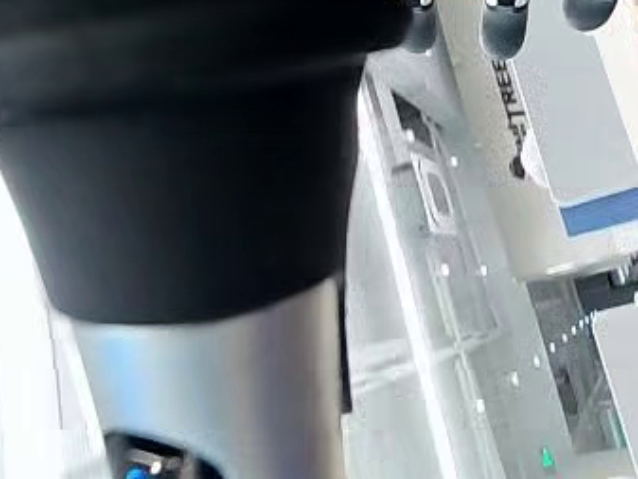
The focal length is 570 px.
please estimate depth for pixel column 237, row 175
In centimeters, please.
6.2 cm
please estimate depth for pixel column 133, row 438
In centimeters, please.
7.2 cm
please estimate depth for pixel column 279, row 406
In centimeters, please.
7.2 cm
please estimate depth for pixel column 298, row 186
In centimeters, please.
6.7 cm
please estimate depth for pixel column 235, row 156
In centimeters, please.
6.1 cm
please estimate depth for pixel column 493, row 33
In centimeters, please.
17.6 cm
